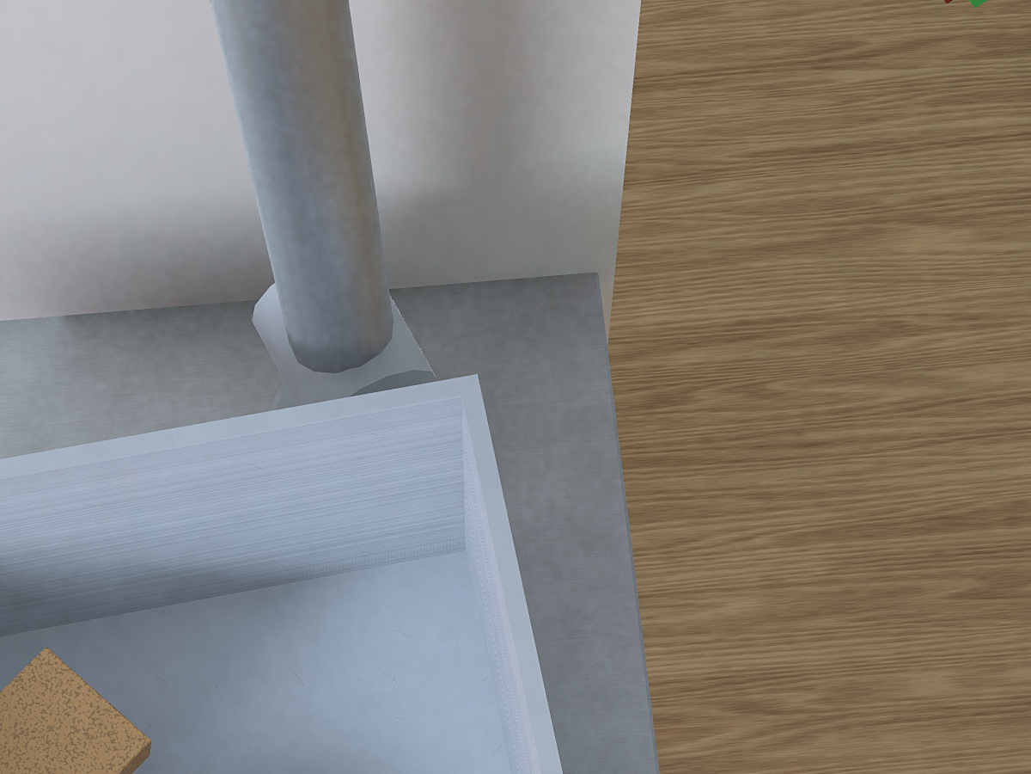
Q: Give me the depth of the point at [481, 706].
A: 1.4 m
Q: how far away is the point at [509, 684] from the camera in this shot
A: 1.3 m
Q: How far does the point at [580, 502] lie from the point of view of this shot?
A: 1.5 m
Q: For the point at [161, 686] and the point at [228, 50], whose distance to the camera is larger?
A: the point at [161, 686]
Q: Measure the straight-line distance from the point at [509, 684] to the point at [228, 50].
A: 0.4 m
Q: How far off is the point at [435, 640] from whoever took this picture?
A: 1.5 m
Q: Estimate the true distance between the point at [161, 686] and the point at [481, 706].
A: 0.2 m
